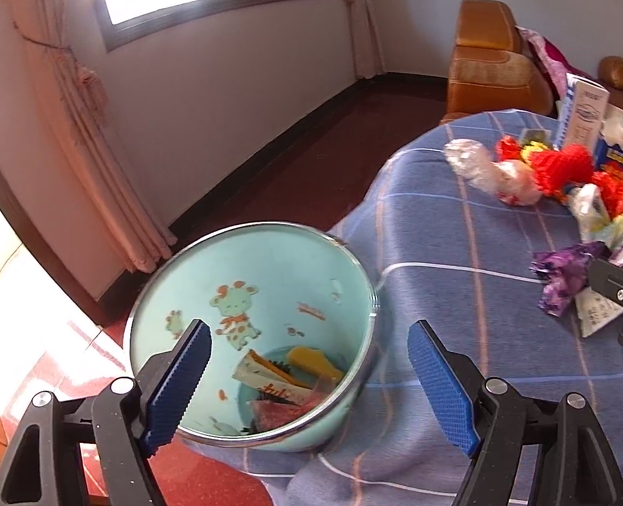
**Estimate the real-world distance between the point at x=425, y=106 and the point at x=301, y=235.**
2211 millimetres

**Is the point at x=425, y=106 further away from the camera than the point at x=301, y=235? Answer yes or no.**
yes

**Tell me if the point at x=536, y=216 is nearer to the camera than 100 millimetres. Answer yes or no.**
no

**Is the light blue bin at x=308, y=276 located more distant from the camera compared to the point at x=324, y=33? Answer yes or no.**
no

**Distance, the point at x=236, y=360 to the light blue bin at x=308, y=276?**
179 millimetres

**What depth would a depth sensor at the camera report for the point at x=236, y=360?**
411 millimetres

